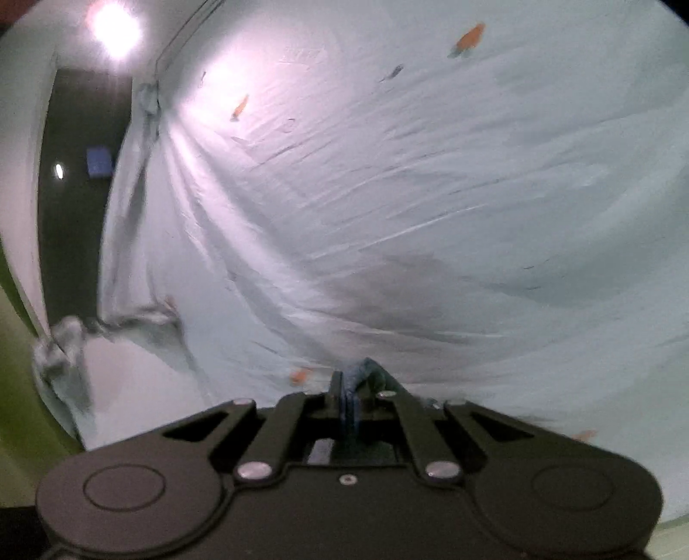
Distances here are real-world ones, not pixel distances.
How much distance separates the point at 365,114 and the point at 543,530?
37.6cm

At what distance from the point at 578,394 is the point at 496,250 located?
171 mm

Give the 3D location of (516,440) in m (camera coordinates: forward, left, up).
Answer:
(0.067, -0.042, -0.036)

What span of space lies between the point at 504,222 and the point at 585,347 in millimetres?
148

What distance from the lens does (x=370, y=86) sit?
30.2 centimetres

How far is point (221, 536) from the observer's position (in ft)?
0.120

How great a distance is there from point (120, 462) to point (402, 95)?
1.191 feet

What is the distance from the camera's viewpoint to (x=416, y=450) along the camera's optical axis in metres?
0.062

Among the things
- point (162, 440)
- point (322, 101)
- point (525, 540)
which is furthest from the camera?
point (322, 101)

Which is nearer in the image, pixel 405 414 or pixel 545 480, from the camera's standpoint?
pixel 545 480

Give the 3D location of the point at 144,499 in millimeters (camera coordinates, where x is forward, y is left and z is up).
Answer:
(40, 37, -36)

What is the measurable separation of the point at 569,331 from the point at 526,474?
0.913 feet

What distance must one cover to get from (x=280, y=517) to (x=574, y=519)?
0.163 feet

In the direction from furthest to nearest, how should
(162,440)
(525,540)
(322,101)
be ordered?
(322,101)
(162,440)
(525,540)

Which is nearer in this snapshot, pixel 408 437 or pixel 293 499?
pixel 293 499

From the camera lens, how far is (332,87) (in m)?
0.325

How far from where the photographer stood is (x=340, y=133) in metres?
0.346

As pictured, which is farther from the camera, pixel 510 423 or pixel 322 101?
pixel 322 101

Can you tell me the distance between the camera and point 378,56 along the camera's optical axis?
0.926 feet

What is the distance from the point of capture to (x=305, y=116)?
36.0 centimetres

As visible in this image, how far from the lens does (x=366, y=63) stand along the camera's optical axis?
0.959 feet

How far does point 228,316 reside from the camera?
0.593 metres

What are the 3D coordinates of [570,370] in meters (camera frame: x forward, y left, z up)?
(0.259, -0.218, -0.073)
